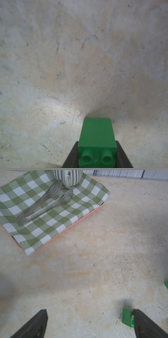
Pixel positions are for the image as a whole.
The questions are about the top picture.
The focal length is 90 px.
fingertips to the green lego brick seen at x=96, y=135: 0.6 inches
